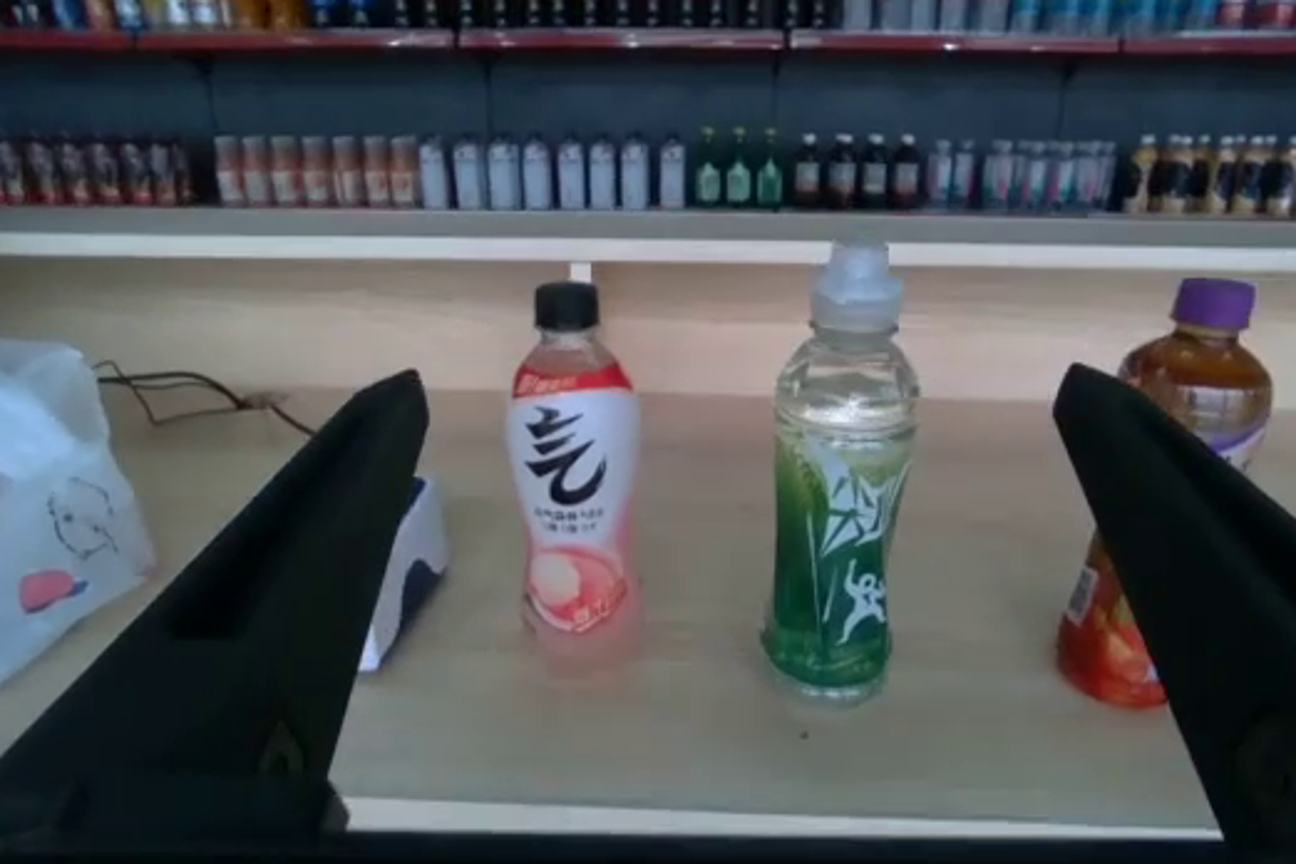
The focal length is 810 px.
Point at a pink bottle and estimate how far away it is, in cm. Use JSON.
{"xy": [572, 410], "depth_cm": 36.1}
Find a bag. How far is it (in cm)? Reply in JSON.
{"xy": [21, 525], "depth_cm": 47.8}
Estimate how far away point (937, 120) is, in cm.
218.5
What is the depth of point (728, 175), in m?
2.157
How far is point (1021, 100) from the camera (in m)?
2.144
